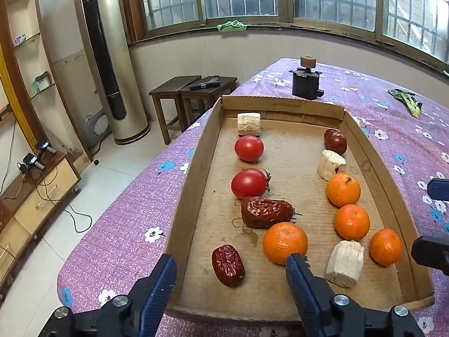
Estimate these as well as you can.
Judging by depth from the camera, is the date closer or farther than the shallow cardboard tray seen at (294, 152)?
closer
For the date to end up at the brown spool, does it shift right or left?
right
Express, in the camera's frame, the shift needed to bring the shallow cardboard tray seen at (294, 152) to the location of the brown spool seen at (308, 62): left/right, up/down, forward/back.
3.0 in to the right, 8.7 in up and 3.7 in forward
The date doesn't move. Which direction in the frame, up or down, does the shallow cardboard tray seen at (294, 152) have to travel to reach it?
down
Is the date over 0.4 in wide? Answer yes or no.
yes
